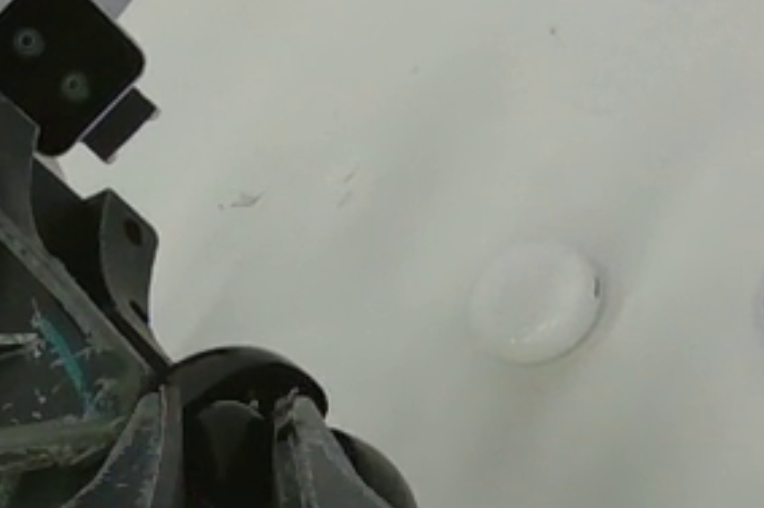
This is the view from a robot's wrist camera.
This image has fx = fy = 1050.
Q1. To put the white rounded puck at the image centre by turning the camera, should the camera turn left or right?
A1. right

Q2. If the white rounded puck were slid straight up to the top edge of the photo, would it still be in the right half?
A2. yes

